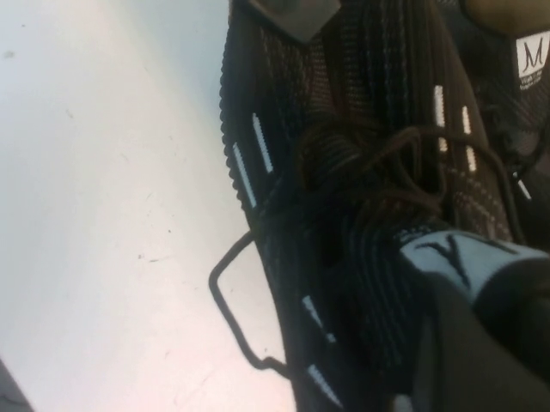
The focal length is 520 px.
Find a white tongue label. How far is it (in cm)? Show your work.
Location: (534, 46)
Edge pixels: (533, 35), (533, 85)
Apparent span = 85 − 35 = 50 px
True span ≈ 3.6 cm
Depth = focal length × true span / apparent span = 520 × 3.6 / 50 = 37.4 cm
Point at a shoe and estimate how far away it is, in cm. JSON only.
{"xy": [501, 38], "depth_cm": 38.9}
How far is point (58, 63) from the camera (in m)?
0.459
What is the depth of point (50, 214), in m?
0.421
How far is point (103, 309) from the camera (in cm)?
40.5
